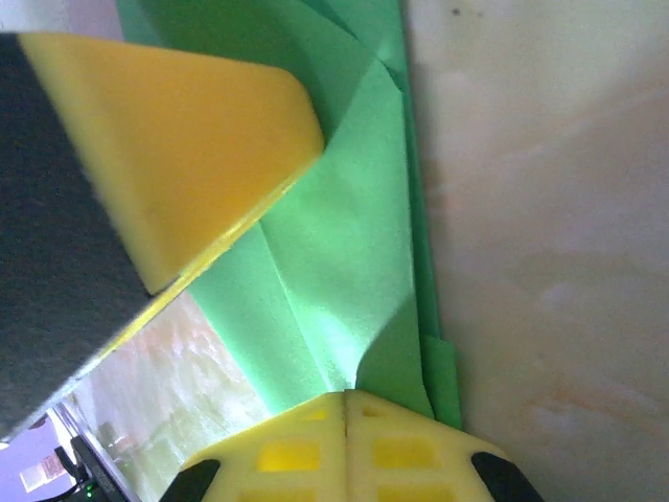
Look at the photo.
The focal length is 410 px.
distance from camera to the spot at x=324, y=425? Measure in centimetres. 7.5 centimetres
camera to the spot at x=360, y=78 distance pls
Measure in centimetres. 6.7 centimetres
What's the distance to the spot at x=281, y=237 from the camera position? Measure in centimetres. 9.4 centimetres
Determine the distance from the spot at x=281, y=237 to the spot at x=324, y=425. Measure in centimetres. 4.1 centimetres
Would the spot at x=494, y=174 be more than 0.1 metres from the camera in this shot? nope
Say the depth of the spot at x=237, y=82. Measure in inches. 2.4 inches
